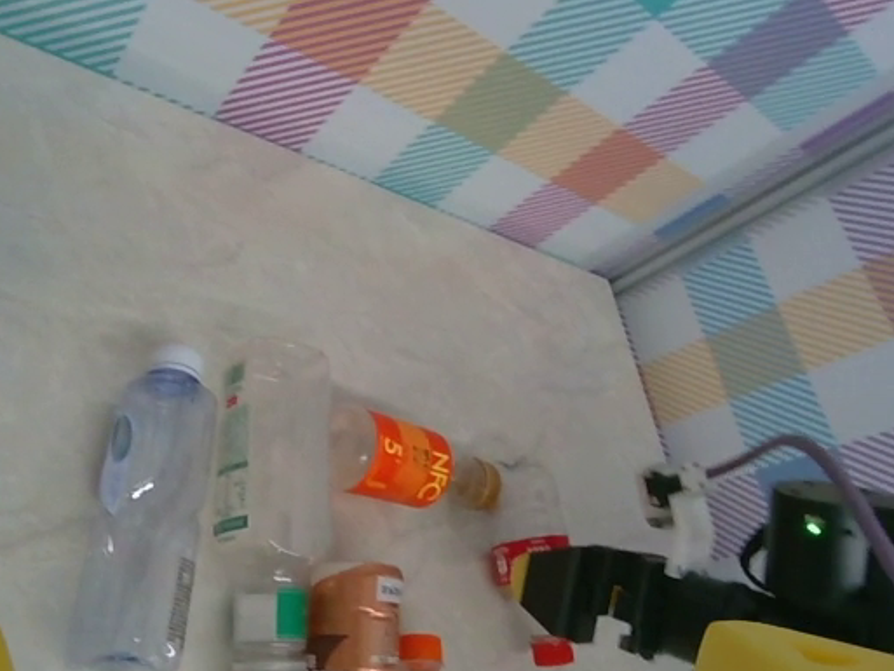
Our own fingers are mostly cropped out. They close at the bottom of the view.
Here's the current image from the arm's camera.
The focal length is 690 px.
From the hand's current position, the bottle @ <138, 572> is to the left.
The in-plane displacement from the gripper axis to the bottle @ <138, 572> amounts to 4 in to the left and 6 in down.
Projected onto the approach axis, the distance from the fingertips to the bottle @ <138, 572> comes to 8 in.
